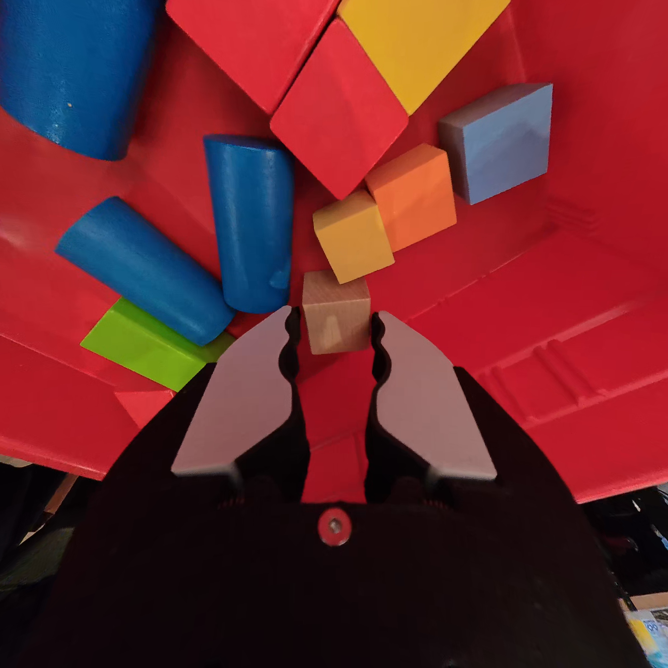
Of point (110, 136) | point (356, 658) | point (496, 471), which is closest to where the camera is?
point (356, 658)

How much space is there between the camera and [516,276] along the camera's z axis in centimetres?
13.8

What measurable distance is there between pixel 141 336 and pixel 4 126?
8.4 cm

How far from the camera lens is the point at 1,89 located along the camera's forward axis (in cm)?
7.2

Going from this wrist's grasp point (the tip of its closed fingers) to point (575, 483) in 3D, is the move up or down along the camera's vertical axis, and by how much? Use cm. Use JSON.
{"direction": "down", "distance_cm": 5.8}

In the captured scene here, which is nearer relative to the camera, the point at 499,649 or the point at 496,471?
the point at 499,649

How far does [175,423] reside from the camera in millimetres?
71

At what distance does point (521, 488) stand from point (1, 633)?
381 millimetres

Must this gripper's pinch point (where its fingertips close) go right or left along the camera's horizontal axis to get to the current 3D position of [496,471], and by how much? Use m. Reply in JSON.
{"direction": "right", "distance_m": 0.036}

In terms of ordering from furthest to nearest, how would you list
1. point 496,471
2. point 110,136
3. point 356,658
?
1. point 110,136
2. point 496,471
3. point 356,658

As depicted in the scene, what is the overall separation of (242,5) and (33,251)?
0.445ft

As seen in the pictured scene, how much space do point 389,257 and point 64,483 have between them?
651 millimetres

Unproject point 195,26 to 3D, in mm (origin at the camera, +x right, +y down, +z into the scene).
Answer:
(-33, -73, 66)

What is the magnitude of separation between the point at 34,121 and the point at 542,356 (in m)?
0.181

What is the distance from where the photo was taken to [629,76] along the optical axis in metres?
0.071

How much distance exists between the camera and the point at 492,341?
0.422 ft

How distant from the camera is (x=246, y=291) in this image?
11.4 cm

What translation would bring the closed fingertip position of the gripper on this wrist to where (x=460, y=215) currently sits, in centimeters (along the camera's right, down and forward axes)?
(5.8, -4.5, -1.5)

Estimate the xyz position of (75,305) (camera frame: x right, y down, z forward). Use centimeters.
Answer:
(-13.5, -1.5, 14.6)

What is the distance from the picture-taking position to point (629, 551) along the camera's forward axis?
50.48 inches

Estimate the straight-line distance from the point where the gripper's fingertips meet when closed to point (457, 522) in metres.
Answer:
0.105

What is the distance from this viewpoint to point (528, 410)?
0.107 m

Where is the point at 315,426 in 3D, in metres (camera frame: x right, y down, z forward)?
(-0.011, 0.055, 0.168)

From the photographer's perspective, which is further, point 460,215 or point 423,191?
point 460,215

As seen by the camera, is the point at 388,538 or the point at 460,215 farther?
the point at 460,215

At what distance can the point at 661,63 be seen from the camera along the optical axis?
0.209ft

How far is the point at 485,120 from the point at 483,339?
8.5 cm
